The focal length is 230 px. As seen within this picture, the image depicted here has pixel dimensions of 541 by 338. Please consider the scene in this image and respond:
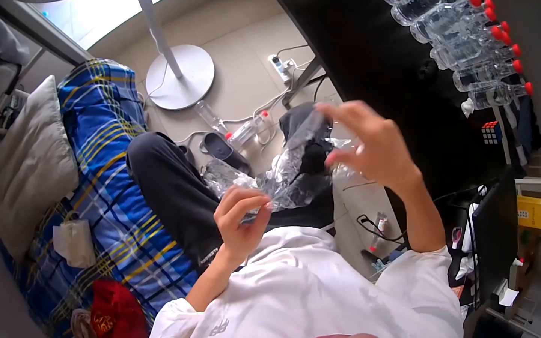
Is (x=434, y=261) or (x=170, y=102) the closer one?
(x=434, y=261)

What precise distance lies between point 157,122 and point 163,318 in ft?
3.042

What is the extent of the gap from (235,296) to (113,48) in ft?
5.619

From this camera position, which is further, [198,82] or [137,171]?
[198,82]

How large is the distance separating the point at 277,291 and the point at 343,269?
0.580 feet

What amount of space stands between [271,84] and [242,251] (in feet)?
3.128

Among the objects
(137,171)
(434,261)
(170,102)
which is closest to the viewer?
(434,261)

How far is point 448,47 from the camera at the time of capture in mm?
412

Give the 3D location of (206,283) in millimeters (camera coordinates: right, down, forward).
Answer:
(-127, 215, 390)

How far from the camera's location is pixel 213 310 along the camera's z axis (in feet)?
1.173

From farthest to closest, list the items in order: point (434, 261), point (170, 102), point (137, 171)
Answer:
1. point (170, 102)
2. point (137, 171)
3. point (434, 261)

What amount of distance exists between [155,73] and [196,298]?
102.1 centimetres

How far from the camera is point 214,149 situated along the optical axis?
1.084 meters

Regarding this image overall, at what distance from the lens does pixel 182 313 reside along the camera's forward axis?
14.27 inches

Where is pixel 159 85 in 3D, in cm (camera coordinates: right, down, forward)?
(-53.8, -40.9, 97.8)

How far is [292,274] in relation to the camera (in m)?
0.440

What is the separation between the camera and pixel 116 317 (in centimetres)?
49.8

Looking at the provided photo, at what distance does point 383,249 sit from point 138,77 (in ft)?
6.785

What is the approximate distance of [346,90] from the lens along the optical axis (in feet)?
1.669

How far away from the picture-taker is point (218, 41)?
106.0 cm

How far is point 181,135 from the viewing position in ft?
3.474

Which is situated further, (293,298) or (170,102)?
(170,102)

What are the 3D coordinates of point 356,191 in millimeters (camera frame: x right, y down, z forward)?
(462, 120, 1186)
